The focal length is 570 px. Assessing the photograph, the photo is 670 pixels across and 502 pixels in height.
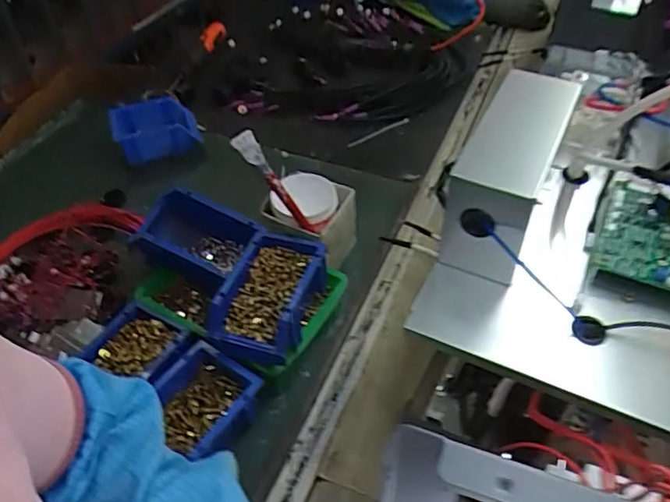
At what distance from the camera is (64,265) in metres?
0.848

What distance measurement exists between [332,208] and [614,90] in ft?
1.300

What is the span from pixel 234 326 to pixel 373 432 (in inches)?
8.77

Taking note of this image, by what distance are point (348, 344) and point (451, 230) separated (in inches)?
14.17

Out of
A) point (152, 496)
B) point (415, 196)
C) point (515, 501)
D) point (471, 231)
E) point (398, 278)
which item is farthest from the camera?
point (415, 196)

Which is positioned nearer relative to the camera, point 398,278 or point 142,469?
point 142,469

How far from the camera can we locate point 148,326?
736 millimetres

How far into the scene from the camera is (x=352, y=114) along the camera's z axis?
1.200m

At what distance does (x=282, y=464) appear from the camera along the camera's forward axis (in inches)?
27.37

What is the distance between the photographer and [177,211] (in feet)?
2.655

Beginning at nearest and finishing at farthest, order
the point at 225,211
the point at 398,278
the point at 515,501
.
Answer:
the point at 515,501
the point at 225,211
the point at 398,278

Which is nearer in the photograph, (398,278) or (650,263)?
(650,263)

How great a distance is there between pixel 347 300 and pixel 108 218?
435mm

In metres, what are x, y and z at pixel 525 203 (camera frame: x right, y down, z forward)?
(0.149, -0.037, 0.443)

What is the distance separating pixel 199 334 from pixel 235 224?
6.46 inches

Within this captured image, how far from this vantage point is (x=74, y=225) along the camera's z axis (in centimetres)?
94.3

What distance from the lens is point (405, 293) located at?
0.880 metres

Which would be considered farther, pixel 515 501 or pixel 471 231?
pixel 471 231

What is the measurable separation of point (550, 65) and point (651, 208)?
0.365 meters

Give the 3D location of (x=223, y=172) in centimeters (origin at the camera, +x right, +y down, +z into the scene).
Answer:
(-20.6, -14.5, 104.4)

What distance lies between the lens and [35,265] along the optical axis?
86.6 cm

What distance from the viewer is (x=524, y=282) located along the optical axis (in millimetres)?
509

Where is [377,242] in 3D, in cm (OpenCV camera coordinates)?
(6.8, -1.4, 91.2)
